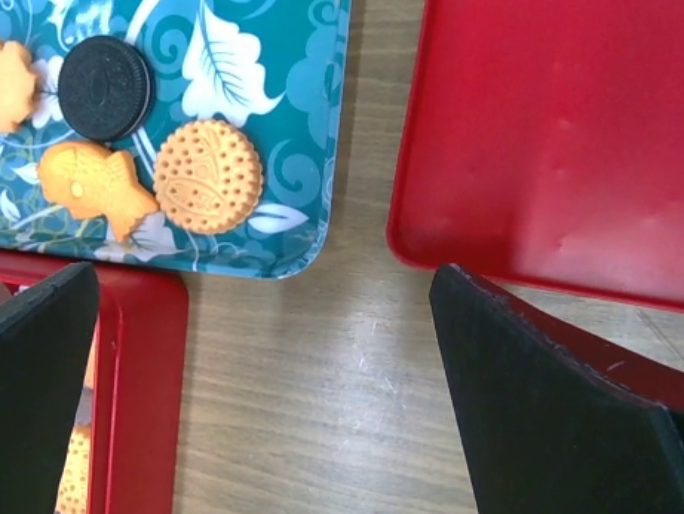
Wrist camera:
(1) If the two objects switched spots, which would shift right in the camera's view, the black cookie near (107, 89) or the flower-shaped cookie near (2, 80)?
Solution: The flower-shaped cookie.
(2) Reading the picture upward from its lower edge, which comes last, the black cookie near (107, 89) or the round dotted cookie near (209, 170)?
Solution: The black cookie.
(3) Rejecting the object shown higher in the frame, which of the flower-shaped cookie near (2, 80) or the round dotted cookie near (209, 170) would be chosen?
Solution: The round dotted cookie.
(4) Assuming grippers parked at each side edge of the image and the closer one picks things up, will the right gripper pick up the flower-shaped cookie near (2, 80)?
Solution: No.
